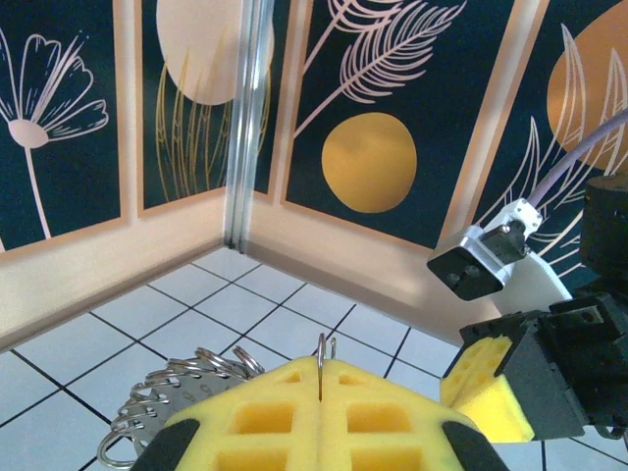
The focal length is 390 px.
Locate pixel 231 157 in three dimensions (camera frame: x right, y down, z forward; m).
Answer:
(-0.162, -0.161, 0.778)

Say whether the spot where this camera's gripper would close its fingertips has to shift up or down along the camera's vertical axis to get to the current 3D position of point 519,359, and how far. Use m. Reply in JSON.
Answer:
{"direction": "down", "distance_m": 0.031}

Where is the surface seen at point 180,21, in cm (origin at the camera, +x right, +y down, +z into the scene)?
(-19.5, -31.9, 56.7)

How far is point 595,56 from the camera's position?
50.6cm

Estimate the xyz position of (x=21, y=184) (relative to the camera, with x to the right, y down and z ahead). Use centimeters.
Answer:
(-33.8, -6.1, 44.7)

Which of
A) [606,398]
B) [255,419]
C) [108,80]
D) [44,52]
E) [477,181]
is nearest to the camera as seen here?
[255,419]

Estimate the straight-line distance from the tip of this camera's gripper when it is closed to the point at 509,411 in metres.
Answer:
0.153

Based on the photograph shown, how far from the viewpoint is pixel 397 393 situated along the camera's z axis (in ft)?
0.240

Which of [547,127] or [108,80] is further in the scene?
[547,127]

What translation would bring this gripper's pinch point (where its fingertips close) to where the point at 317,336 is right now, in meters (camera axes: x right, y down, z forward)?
(0.007, 0.114, 0.493)

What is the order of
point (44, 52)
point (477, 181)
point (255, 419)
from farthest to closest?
point (477, 181) > point (44, 52) > point (255, 419)

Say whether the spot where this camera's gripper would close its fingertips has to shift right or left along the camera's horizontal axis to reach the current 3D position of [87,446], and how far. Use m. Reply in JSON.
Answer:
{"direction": "left", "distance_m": 0.220}

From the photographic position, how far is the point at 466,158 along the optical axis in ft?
2.020

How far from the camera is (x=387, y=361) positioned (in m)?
0.561

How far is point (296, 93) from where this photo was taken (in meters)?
0.712

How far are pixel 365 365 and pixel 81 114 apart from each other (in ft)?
1.638

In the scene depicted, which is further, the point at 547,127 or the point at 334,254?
the point at 334,254

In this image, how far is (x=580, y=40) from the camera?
508mm

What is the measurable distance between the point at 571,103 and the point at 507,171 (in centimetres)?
11.9

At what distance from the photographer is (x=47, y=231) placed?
49.2cm

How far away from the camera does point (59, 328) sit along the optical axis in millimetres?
509

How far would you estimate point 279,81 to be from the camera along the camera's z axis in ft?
2.363

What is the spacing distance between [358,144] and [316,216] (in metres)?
0.165

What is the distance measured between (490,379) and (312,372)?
0.162 meters

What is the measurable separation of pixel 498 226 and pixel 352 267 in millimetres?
528

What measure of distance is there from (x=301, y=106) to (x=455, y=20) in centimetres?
28.6

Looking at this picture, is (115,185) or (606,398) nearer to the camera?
(606,398)
